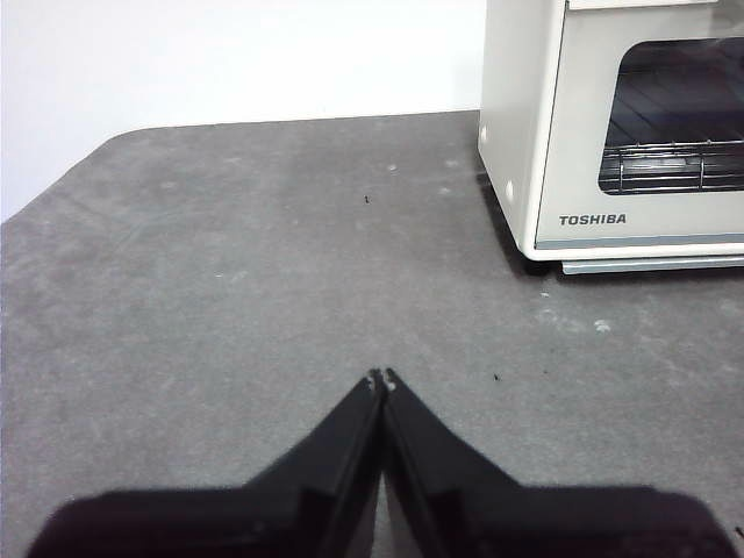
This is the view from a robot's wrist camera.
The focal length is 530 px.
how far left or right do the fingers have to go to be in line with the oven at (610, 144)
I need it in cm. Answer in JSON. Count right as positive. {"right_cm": 13.5}
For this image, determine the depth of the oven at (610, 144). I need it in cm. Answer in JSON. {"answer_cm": 31.4}
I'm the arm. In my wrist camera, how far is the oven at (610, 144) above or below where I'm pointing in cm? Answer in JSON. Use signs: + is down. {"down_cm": -3.6}
